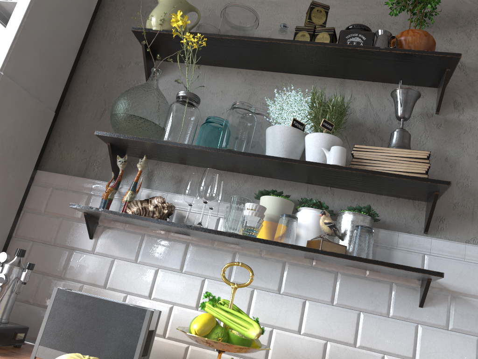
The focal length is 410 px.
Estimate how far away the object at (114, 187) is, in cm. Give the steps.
Edge pixels: (125, 154), (105, 209)
True span ≈ 23.7 cm
Span in the image = sqrt((125 - 105)^2 + (209 - 154)^2) = 59 px
Distance = focal length * true span / span in the image = 410 * 23.7 / 59 = 164.7 cm
